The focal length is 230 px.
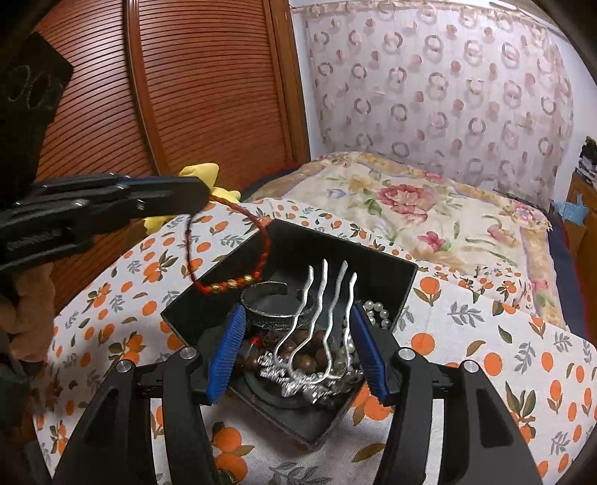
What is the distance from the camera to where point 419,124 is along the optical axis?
1.41m

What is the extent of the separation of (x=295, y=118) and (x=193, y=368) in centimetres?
141.2

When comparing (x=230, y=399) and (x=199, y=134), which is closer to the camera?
(x=230, y=399)

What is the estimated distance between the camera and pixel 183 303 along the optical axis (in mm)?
146

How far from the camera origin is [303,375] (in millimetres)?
122

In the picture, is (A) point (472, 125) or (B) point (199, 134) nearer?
(B) point (199, 134)

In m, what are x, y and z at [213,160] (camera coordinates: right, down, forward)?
(-0.341, -0.372, 0.847)

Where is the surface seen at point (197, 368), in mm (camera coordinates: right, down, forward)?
(-36, 42, 70)

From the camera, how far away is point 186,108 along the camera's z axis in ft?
2.15

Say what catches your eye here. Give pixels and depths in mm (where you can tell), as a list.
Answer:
- red braided bracelet (228, 284)
- cloth (485, 343)
- dark bangle (269, 302)
- wooden slatted wardrobe (187, 93): 631 mm
- silver four-pronged hair comb (328, 332)
- black jewelry box (377, 261): 156 mm

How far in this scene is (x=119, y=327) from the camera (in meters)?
0.19

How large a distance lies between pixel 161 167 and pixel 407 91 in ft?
5.74

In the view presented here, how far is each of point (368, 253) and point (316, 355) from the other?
0.08 metres

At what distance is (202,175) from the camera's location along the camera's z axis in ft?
1.70

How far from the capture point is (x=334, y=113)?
179.4cm

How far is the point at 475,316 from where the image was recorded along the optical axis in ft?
0.51

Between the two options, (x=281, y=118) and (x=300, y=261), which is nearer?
(x=300, y=261)

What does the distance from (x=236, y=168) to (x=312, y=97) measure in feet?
4.67
